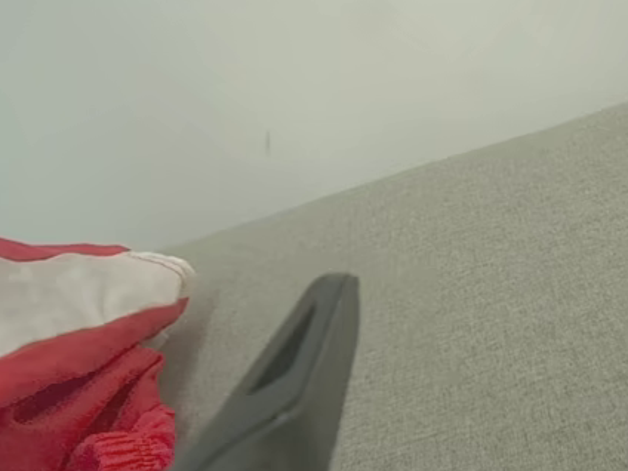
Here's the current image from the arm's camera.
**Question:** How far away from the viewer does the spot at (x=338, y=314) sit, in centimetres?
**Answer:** 10.4 centimetres

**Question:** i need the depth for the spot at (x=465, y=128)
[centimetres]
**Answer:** 60.9 centimetres

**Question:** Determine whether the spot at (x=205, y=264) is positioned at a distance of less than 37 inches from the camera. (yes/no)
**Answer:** yes

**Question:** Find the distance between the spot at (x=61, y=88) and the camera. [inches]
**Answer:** 25.5 inches

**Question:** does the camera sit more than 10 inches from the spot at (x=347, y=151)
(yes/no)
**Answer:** yes

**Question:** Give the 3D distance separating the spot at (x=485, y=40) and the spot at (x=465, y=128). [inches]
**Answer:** 2.9 inches

